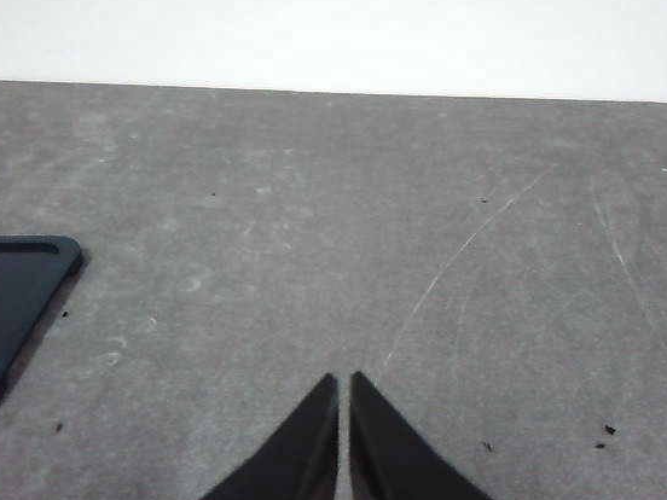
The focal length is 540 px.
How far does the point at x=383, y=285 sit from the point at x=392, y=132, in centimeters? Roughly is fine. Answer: ~27 centimeters.
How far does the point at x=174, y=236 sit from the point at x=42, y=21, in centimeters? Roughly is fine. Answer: ~41 centimeters.
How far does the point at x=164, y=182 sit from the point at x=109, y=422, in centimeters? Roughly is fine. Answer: ~25 centimeters.
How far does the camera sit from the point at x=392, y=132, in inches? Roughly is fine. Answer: ~23 inches.
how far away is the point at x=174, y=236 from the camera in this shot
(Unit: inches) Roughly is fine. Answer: ~15 inches.
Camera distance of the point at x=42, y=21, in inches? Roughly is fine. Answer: ~25 inches.
